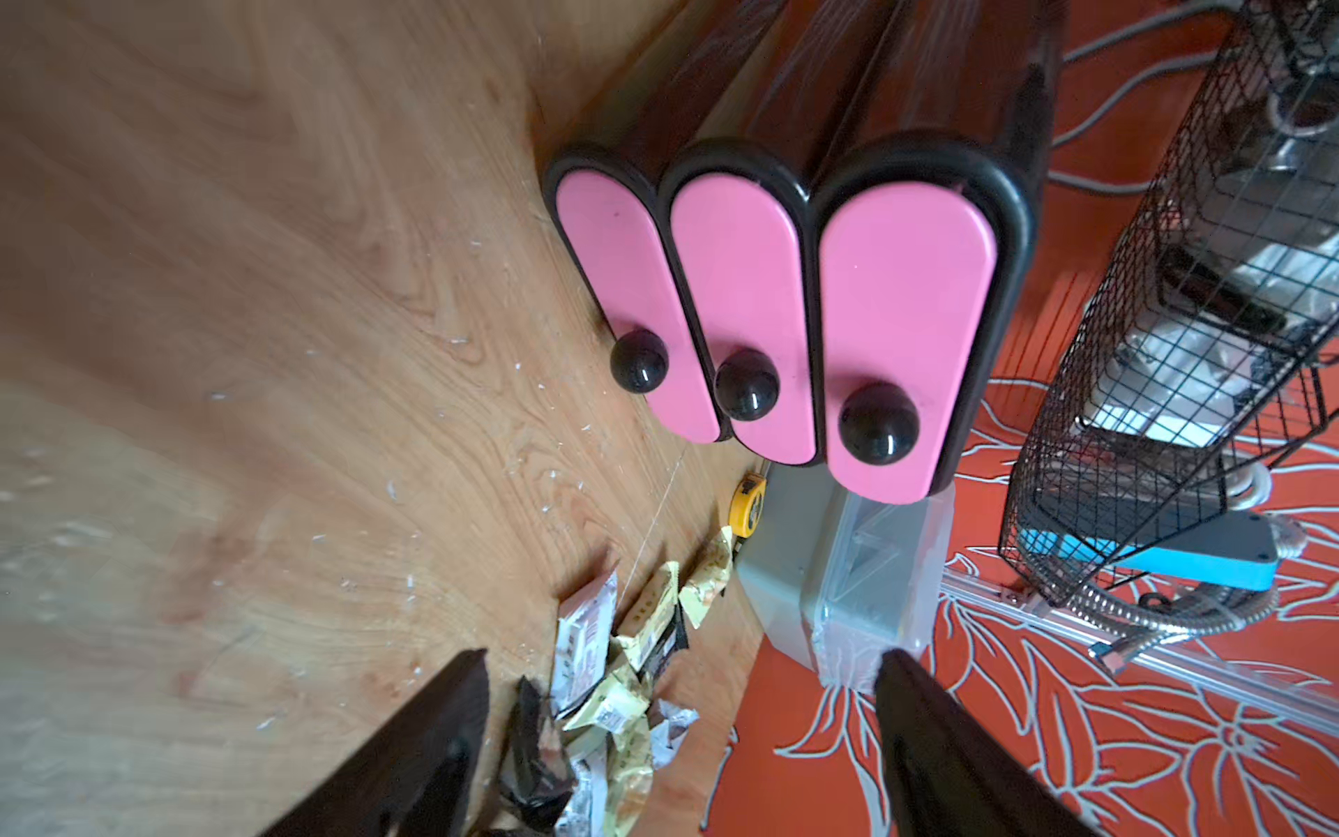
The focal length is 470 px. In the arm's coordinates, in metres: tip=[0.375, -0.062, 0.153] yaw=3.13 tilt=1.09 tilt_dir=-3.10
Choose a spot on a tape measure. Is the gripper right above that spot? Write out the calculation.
Tape measure: at (746, 503)
Spot straight below the gripper: (315, 489)
Error right in the image ~ 0.355 m
Error up in the image ~ -0.218 m
Image right, in the arm's axes = (cos(yaw), sin(yaw)) = (cos(3.13), sin(3.13)) = (-1.000, 0.012)
Image up, in the arm's axes = (-sin(yaw), cos(yaw)) = (-0.012, -1.000)
Move = error right * image right + error up * image up = 0.355 * (-1.000, 0.012) + (-0.218) * (-0.012, -1.000) = (-0.352, 0.222) m
Goal = tip + move = (0.375, -0.062) + (-0.352, 0.222) = (0.023, 0.160) m
Distance to move = sqrt((-0.352)**2 + 0.222**2) = 0.416 m
Lined up (within 0.02 m)? 0.416 >= 0.02, so no
